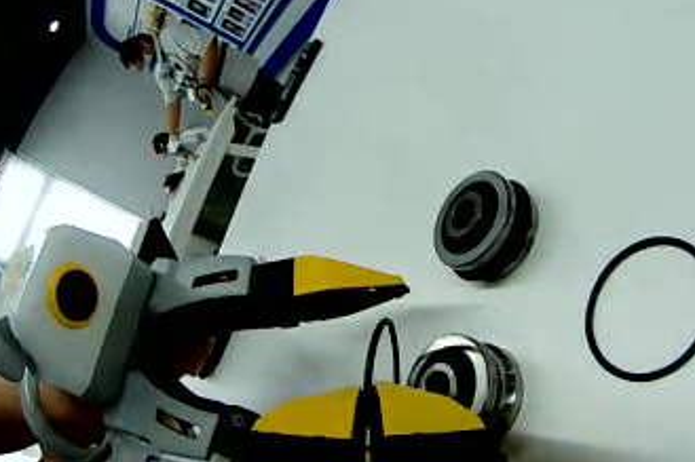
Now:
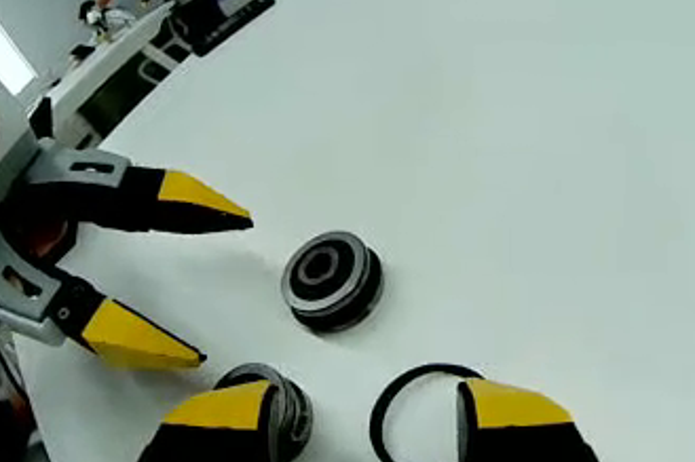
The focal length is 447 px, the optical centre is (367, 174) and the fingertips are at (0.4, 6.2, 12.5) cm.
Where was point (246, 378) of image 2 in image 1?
[437, 355]
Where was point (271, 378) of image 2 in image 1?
[463, 345]
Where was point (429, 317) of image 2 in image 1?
[596, 210]
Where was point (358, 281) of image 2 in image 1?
[508, 210]
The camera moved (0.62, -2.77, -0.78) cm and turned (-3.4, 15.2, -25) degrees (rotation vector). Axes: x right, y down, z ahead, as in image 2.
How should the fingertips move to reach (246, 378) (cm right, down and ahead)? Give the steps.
Match in image 1: (437, 355)
Lens distortion: too large to triangulate
Estimated depth ≈ 15.8 cm
Right of the camera ≈ -4.8 cm
Down from the camera ≈ 8.0 cm
From the fingertips = (right, down, depth) - fingertips = (-4.8, 8.0, 15.8) - (0.4, 6.2, 12.5) = (-5.2, 1.8, 3.3) cm
Would closing now pinch that exact spot? no
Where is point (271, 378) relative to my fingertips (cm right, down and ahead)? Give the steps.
Match in image 1: (463, 345)
Lens distortion: too large to triangulate
Estimated depth ≈ 15.3 cm
Right of the camera ≈ -3.6 cm
Down from the camera ≈ 7.7 cm
From the fingertips = (right, down, depth) - fingertips = (-3.6, 7.7, 15.3) - (0.4, 6.2, 12.5) = (-4.0, 1.5, 2.8) cm
Would closing now pinch that exact spot? no
